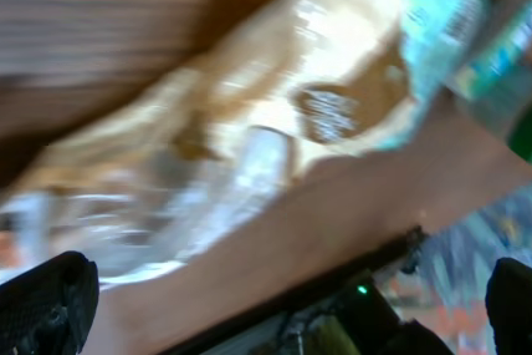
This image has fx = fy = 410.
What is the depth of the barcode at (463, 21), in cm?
23.8
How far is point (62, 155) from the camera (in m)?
0.157
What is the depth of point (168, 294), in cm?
31.3
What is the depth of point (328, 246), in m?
0.433
